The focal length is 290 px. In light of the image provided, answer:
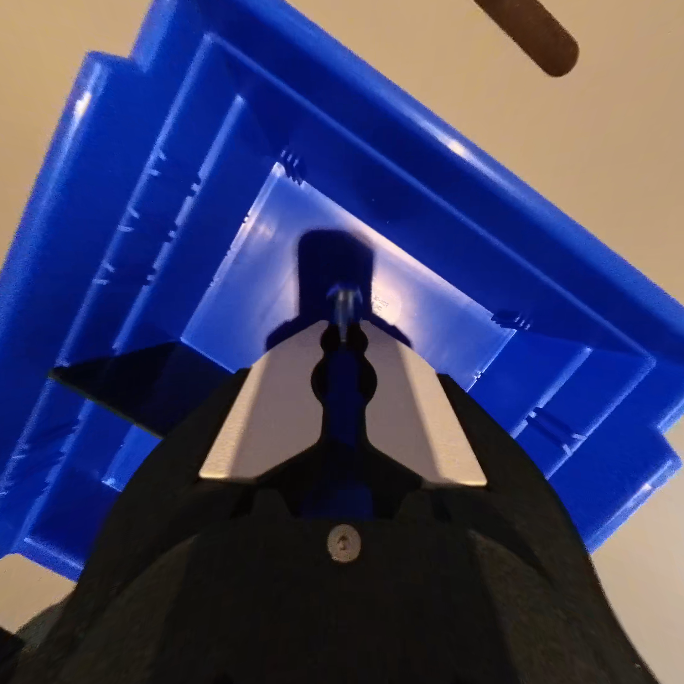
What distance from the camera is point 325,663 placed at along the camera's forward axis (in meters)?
0.037

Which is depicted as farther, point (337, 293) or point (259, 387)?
point (337, 293)

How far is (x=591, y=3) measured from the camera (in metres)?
0.152

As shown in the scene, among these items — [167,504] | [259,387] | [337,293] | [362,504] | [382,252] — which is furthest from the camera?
[382,252]

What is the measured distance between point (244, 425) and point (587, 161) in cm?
23.2

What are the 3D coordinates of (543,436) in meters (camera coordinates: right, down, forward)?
(0.092, 0.043, 0.132)

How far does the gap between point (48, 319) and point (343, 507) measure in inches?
5.65

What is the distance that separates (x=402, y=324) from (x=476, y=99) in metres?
0.134

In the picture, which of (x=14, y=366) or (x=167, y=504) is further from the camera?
(x=14, y=366)

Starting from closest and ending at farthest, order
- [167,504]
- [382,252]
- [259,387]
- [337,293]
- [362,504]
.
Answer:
[167,504] < [259,387] < [337,293] < [362,504] < [382,252]

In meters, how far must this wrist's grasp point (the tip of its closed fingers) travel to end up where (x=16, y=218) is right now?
0.221

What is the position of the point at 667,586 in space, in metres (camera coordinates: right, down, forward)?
(0.259, 0.195, 0.229)

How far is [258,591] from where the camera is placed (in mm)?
43

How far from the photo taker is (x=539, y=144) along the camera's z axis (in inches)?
6.58

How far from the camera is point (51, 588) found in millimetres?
242

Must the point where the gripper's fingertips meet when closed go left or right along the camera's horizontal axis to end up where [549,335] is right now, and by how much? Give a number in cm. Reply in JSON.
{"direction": "right", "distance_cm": 11.2}

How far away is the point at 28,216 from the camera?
0.084 metres

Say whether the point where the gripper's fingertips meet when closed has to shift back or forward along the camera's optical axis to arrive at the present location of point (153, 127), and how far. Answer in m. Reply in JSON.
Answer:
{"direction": "back", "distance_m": 0.048}

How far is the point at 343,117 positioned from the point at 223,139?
2.39 inches

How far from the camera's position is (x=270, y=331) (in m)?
0.188

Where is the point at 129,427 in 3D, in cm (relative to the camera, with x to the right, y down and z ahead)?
(-14.9, 6.0, 20.1)

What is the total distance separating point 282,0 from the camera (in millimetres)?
71

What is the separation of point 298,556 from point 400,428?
0.121 ft

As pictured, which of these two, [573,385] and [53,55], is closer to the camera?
[573,385]

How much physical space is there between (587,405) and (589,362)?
21 mm

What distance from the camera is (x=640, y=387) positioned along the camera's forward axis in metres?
0.110

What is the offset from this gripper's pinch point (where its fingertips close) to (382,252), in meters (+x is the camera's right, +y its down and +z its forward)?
(0.025, -0.044, 0.032)
